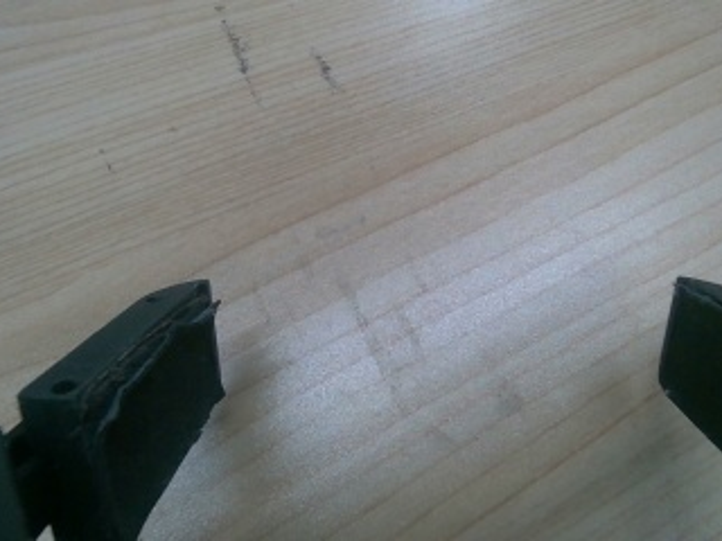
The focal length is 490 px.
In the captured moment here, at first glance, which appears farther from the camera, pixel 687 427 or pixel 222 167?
pixel 222 167

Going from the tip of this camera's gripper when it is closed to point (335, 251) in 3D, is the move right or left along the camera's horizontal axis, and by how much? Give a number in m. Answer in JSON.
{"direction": "left", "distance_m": 0.022}

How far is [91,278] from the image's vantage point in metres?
0.120

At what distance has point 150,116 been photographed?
0.138 metres

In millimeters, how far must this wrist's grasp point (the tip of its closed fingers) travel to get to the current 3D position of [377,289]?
12

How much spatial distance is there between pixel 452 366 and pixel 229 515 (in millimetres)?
55

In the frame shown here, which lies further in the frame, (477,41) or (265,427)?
(477,41)

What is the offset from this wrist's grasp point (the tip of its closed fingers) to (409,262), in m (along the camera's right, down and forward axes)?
(-0.004, -0.009, 0.004)

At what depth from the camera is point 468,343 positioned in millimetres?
109

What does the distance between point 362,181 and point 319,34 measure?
0.053 metres

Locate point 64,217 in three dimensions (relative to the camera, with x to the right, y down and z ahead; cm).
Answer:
(-7.5, -1.3, 12.7)

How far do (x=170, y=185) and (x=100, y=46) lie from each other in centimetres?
5.7

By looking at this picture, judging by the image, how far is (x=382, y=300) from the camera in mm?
114

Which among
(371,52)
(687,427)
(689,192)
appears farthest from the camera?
(371,52)

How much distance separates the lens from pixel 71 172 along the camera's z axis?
0.132 m

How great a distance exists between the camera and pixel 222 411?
10.6 centimetres

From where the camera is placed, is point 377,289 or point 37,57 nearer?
point 377,289

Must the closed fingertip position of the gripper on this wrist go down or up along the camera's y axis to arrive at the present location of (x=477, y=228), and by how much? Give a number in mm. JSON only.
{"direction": "up", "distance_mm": 18}

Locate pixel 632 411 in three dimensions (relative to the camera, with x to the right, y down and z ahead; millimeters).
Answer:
(58, 30, 101)

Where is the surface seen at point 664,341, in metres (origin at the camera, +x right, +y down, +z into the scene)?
(0.066, 0.015, 0.102)

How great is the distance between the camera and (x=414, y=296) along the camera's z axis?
4.48 inches

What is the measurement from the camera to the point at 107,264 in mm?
121

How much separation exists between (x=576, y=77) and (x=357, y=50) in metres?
0.064

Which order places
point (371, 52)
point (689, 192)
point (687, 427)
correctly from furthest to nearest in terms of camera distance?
point (371, 52), point (689, 192), point (687, 427)

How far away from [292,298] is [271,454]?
34mm

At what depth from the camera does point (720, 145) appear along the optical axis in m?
0.126

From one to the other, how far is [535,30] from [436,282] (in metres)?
0.088
